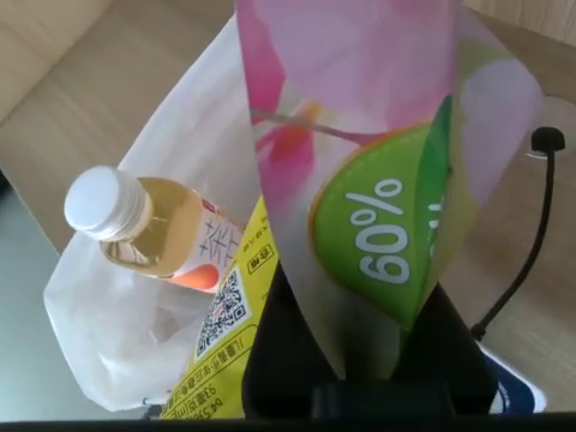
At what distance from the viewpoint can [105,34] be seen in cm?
59.4

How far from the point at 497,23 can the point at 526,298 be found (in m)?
0.259

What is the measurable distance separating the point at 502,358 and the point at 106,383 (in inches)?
11.36

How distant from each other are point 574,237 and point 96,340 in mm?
371

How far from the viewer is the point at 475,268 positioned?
0.967 ft

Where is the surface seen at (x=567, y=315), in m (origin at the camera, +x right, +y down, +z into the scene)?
(0.195, 0.069, 0.264)

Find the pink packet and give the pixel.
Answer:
[360, 156]

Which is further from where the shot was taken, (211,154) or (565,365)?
(211,154)

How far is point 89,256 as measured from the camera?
0.306m

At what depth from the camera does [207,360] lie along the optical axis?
0.109 meters

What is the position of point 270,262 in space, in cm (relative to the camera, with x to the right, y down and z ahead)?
(-0.5, 1.4, 11.7)

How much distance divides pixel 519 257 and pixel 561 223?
0.041 metres

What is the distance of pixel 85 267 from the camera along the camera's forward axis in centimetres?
30.7

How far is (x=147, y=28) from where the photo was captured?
0.562 meters

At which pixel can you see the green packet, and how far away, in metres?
(220, 327), 0.114 metres

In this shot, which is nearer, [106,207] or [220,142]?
[106,207]

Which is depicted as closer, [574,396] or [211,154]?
[574,396]

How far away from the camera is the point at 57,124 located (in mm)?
553

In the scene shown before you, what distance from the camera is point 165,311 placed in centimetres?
35.5
